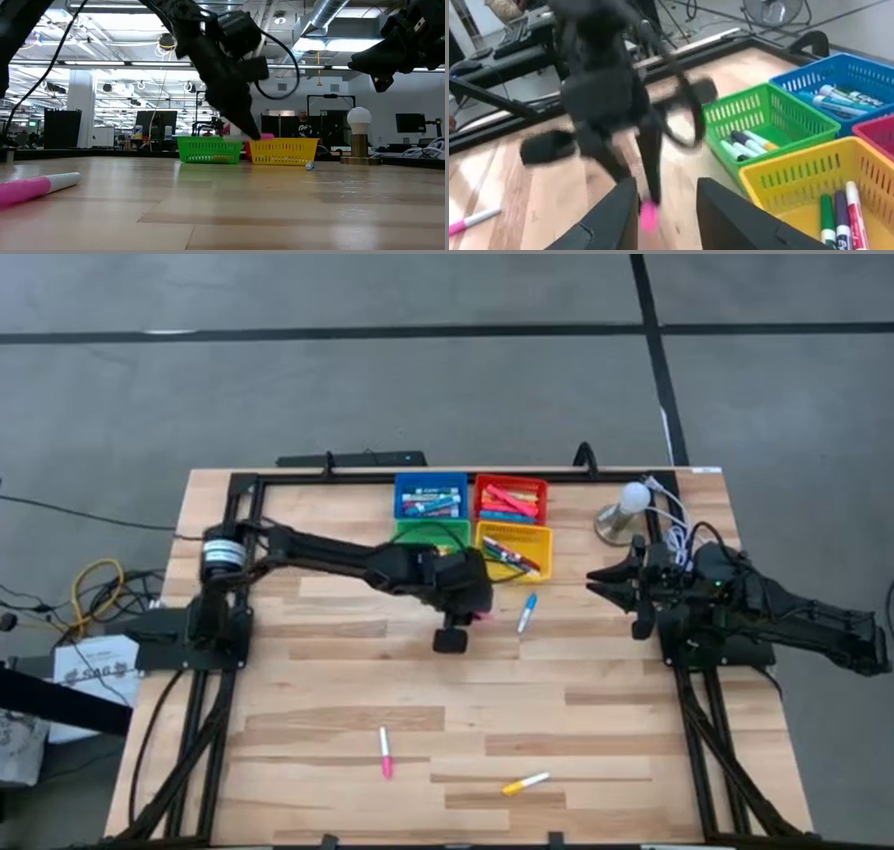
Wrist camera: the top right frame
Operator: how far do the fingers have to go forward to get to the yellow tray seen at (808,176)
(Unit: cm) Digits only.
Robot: 20.0
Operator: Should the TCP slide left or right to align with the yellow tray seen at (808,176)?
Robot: right
